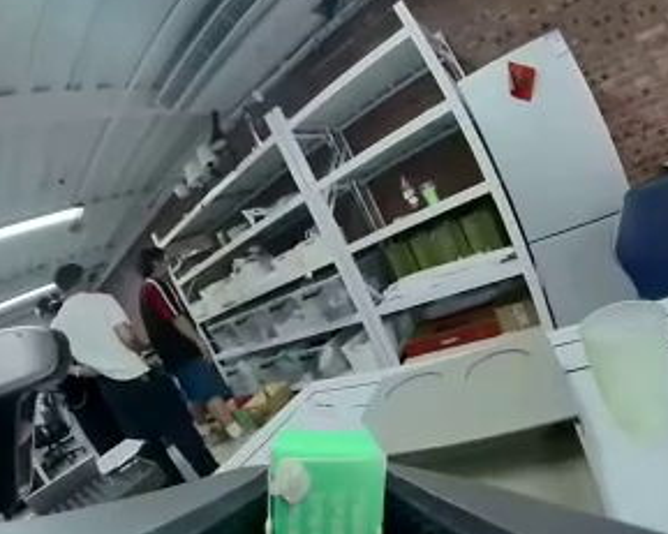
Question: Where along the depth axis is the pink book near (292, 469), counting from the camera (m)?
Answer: No pink book in view.

